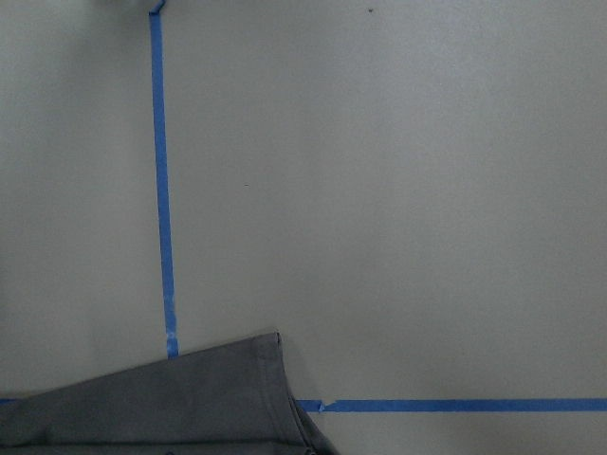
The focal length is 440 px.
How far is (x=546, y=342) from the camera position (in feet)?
1.114

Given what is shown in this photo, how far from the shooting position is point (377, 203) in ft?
1.173

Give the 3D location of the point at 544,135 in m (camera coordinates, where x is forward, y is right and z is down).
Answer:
(0.342, 0.187, -0.071)

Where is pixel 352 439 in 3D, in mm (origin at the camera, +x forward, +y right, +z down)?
(357, 39, 174)

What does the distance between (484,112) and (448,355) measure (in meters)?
0.196

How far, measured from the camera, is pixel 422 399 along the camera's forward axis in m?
0.351

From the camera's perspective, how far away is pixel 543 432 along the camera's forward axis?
13.34 inches

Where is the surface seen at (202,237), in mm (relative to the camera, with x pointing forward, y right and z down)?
(375, -87, 10)

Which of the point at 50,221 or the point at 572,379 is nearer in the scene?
the point at 572,379

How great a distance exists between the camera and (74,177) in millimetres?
392

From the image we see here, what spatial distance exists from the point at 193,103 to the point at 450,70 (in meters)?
0.215

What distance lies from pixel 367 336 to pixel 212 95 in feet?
0.790

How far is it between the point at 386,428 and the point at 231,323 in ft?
0.499

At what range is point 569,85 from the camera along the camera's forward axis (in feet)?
1.115

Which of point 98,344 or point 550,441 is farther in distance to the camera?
point 98,344

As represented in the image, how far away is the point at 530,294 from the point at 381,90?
0.657 ft

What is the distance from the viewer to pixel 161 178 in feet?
1.250

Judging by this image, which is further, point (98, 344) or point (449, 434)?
point (98, 344)

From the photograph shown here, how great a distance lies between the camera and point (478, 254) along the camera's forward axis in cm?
34.7

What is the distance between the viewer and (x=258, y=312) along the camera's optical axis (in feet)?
1.208

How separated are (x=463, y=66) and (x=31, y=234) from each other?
400mm
